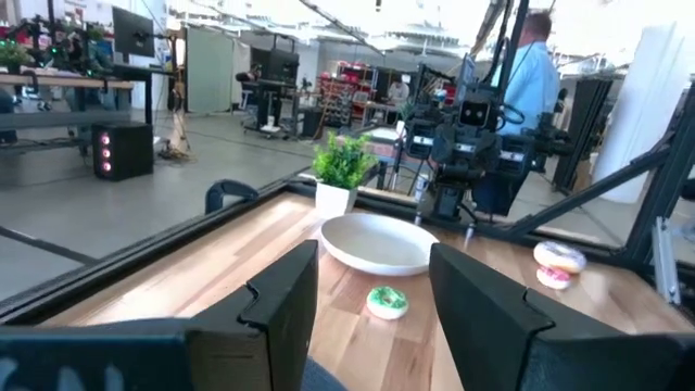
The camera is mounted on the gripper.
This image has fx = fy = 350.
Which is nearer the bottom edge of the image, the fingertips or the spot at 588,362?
the spot at 588,362
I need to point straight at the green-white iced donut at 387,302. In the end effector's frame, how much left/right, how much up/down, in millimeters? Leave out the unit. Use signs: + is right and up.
34, -206
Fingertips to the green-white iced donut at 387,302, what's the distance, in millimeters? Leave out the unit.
334
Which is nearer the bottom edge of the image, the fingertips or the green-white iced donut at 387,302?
the green-white iced donut at 387,302
